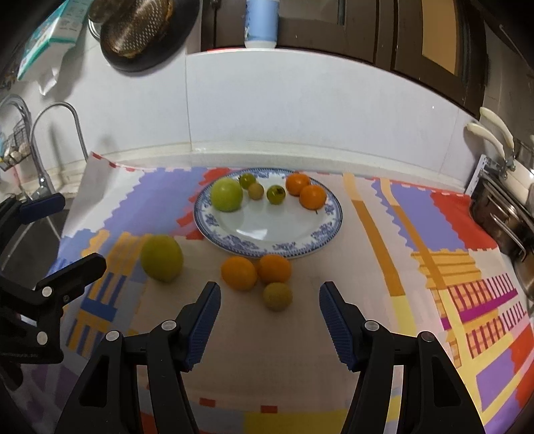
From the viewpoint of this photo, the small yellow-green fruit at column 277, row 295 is 18 centimetres away.
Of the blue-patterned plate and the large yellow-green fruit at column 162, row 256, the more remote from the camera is the blue-patterned plate.
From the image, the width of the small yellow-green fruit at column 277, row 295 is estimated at 3 centimetres.
